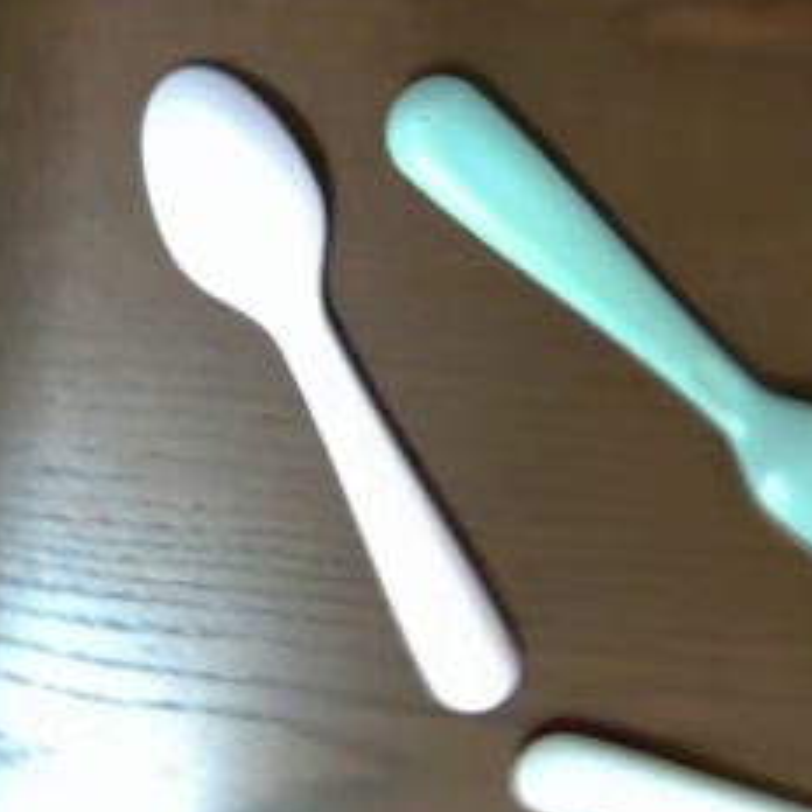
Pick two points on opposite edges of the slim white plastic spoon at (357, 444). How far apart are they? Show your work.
Physical span: about 16.3 cm
Opposite edges: (172, 73), (488, 706)
Span in the image = sqrt((488 - 172)^2 + (706 - 73)^2) = 707 px
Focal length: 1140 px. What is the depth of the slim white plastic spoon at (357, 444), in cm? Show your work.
Depth = focal length * physical span / span in the image = 1140 * 16.3 / 707 = 26.3 cm
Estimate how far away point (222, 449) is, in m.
0.260
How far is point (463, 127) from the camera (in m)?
0.233
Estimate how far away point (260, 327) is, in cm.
25.2
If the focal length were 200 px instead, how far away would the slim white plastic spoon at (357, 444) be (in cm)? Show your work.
Depth = focal length * physical span / span in the image = 200 * 16.3 / 707 = 4.6 cm
